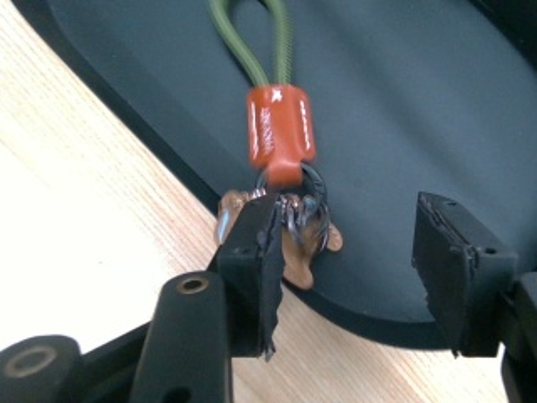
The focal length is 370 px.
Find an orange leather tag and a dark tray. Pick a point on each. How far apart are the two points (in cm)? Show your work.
Orange leather tag: at (282, 146), depth ≈ 14.9 cm
Dark tray: at (464, 89), depth ≈ 16.8 cm
Offset across the image ≈ 8.7 cm
Depth offset = 16.8 - 14.9 = 1.9 cm
Total distance = sqrt(offset across the image^2 + depth offset^2) = sqrt(8.7^2 + 1.9^2) = 8.9 cm
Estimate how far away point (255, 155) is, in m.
0.15
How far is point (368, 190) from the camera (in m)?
0.17
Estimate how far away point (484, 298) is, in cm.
7.3
